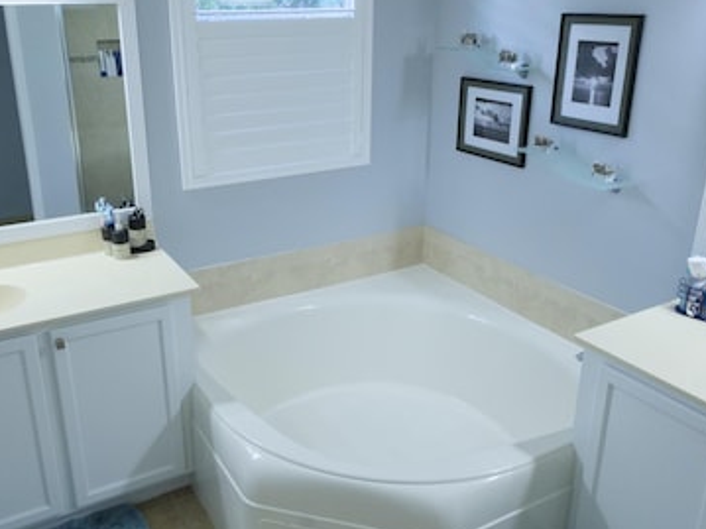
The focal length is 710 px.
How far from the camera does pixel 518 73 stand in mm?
2702

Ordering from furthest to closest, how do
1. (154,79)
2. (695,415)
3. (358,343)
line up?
(358,343)
(154,79)
(695,415)

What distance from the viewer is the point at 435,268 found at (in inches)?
133

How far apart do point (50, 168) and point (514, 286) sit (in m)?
1.86

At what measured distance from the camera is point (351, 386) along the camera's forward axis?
3114 millimetres

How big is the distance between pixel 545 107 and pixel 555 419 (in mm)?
1149

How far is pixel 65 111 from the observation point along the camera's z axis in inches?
94.3

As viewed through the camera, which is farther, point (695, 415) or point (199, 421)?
point (199, 421)

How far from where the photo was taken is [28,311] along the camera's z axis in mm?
2109

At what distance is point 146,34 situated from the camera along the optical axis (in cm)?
247

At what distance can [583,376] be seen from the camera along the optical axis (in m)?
2.08

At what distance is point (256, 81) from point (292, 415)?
1.35 meters

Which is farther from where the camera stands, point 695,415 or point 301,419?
point 301,419

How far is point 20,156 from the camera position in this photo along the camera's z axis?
2.35m

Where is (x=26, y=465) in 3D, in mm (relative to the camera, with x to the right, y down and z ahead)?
(-1023, 627, 2194)

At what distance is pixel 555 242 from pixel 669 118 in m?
0.66

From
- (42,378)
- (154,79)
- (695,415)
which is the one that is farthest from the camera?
(154,79)

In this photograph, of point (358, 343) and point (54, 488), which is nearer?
point (54, 488)

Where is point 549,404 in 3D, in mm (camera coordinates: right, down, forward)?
(721, 513, 2704)

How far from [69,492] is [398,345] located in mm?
1458

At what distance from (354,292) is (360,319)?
137mm

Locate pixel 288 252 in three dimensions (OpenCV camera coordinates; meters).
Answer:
(-0.28, -0.05, 3.07)

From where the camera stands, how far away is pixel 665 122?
2281 mm
